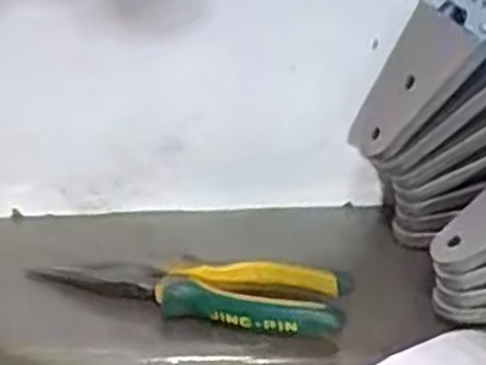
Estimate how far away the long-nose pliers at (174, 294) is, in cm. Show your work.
Opposite edges: (26, 272), (341, 311)
Physical span across the view ~ 19.2 cm
Apparent span = sqrt((341 - 26)**2 + (311 - 272)**2) = 317 px
Focal length ~ 800 px
Distance = focal length * physical span / apparent span = 800 * 19.2 / 317 = 48.5 cm
